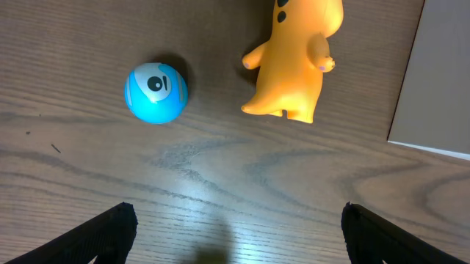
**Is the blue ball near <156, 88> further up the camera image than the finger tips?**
yes

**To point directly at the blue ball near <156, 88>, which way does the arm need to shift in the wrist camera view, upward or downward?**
up

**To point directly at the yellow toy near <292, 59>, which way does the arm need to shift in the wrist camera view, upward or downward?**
up

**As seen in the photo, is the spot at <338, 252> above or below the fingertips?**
below

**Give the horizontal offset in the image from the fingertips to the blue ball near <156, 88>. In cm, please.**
left: 7.0 cm

